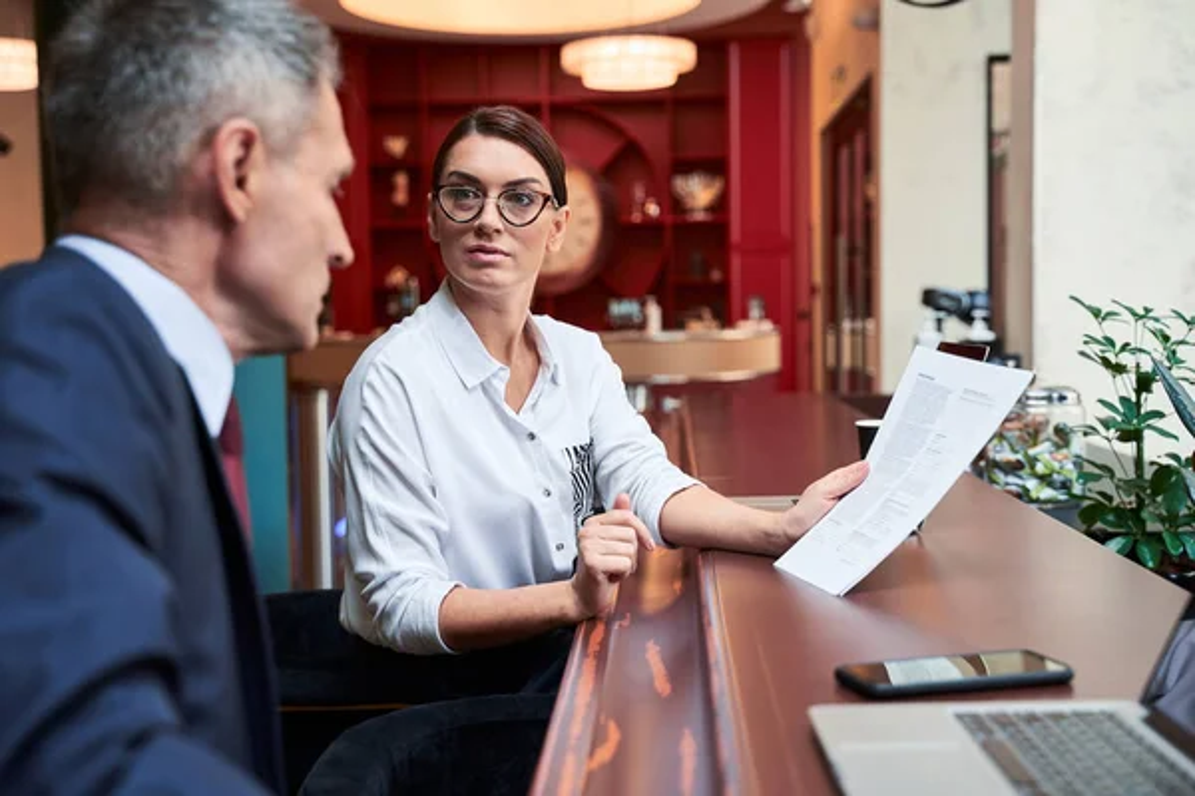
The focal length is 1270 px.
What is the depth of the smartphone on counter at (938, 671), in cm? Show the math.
Edges: (838, 683), (1067, 665)
Real span ~ 18.8 cm
Apparent span = sqrt((1067 - 838)**2 + (683 - 665)**2) = 230 px
Depth = focal length * real span / apparent span = 1270 * 18.8 / 230 = 103.8 cm
